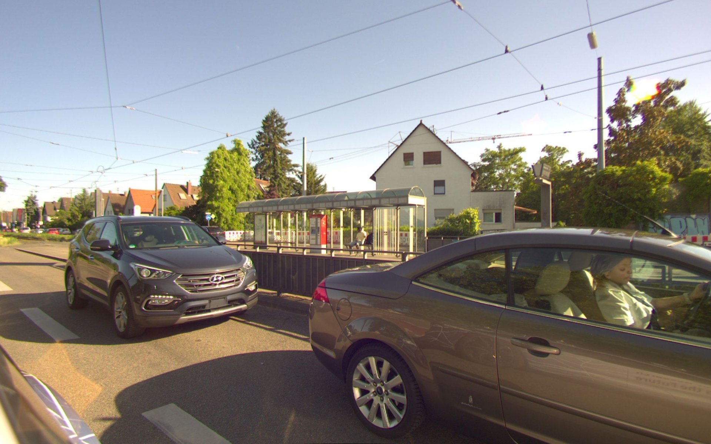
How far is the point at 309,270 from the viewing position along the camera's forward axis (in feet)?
21.2

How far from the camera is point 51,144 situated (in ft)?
58.1

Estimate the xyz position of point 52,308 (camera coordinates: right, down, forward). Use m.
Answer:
(-5.52, 1.57, 6.86)

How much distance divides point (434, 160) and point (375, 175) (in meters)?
6.08

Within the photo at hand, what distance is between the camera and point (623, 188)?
1851 cm

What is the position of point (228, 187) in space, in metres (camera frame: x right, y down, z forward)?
(-14.96, -3.96, 45.57)

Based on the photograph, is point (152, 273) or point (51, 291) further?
point (51, 291)

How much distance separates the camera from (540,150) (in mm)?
43665

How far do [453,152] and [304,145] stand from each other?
14772mm

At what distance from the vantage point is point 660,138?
74.0ft

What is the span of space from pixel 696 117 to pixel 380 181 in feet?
105

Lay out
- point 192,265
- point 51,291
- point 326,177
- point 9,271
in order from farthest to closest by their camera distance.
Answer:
1. point 326,177
2. point 9,271
3. point 51,291
4. point 192,265

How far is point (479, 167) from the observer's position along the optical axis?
55.6 meters

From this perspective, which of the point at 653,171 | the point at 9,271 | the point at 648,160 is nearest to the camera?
the point at 9,271

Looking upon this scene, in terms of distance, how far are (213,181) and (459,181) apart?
2932 centimetres

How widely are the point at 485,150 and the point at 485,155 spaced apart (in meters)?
1.19

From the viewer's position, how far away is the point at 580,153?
2482 cm

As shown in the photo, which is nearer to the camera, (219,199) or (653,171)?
(653,171)

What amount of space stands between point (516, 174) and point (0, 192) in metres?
70.5

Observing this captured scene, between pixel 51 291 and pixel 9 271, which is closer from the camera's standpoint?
pixel 51 291

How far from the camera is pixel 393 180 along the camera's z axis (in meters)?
37.1

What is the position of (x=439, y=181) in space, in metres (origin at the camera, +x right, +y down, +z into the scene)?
(8.70, -3.72, 35.91)

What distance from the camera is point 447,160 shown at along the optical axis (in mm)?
35674
